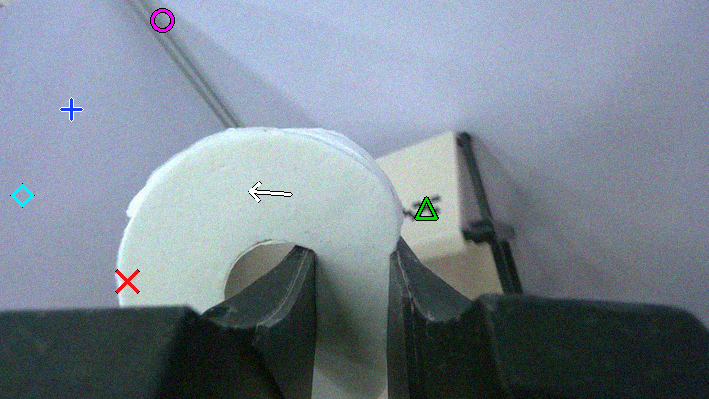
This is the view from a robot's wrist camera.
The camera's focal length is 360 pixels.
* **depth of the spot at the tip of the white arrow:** 4.5 in
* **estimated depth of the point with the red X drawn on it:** 4.8 in
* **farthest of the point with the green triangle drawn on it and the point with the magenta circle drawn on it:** the point with the magenta circle drawn on it
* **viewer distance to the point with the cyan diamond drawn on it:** 22.4 in
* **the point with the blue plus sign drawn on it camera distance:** 24.9 in
